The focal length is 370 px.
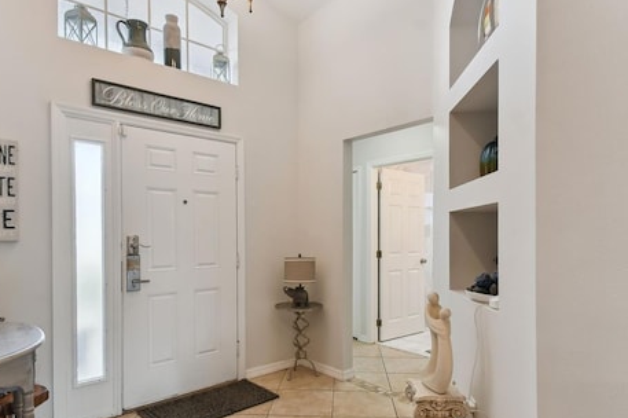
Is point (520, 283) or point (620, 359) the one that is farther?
point (520, 283)

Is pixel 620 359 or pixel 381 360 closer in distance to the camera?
pixel 620 359

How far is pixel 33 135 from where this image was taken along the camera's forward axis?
8.19 ft

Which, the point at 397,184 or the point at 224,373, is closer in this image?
the point at 224,373

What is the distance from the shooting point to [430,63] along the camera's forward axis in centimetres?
278

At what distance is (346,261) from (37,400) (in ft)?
7.63

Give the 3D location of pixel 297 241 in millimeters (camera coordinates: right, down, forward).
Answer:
(-158, 342, 3753)

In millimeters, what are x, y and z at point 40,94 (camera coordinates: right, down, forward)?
(-1763, -730, 2540)

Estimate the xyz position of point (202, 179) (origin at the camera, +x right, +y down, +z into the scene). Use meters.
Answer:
(-0.93, -0.24, 3.19)

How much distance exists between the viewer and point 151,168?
2.94 metres

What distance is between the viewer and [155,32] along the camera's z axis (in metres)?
3.18

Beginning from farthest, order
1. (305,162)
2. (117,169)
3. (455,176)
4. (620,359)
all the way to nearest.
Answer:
(305,162) > (117,169) > (455,176) > (620,359)

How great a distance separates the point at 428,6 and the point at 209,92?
1866mm

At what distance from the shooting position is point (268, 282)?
3.53m

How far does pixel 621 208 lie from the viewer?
1117mm

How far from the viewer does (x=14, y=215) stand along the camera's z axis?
2374 millimetres

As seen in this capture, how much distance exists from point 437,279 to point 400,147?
2.23 meters

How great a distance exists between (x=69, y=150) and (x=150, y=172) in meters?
0.52

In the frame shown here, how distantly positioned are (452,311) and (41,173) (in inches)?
109

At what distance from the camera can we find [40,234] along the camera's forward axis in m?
2.46

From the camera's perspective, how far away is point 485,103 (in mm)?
2105

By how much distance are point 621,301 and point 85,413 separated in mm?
3109

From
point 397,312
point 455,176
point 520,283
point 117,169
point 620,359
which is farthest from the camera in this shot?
point 397,312
